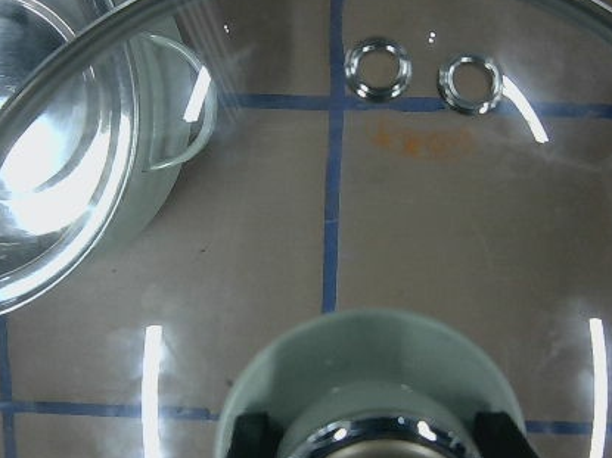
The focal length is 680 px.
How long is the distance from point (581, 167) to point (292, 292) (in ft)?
0.700

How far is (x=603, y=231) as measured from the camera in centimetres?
46.9

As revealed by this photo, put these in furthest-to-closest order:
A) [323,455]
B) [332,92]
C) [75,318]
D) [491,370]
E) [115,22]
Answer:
[332,92] > [75,318] > [115,22] > [491,370] > [323,455]

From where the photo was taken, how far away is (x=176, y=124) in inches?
14.83

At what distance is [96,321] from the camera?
41.7cm

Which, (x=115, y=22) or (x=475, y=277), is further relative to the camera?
(x=475, y=277)

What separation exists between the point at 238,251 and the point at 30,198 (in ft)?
0.462

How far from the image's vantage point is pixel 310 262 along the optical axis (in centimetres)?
48.1

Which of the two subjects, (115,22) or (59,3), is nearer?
(115,22)

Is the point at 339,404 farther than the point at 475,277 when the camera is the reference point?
No

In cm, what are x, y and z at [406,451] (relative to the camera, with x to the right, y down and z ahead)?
(1.9, 4.1, 12.8)

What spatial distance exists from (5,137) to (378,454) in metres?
0.121

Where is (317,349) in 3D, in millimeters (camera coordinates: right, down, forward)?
(3, 27, 152)

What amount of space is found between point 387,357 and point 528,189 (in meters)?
0.338

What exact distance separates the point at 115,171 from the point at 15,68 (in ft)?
0.432

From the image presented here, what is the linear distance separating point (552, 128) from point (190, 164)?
0.774ft

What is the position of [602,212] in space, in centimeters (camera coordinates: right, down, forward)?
(20.3, -1.1, 46.1)

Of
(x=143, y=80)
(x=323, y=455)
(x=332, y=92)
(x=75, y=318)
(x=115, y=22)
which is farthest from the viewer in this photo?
(x=332, y=92)

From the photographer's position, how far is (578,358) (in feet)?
1.565

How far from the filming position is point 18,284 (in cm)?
38.8

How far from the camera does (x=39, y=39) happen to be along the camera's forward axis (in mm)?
425

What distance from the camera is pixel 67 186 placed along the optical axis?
1.409 ft

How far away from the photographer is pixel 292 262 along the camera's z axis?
1.585 feet
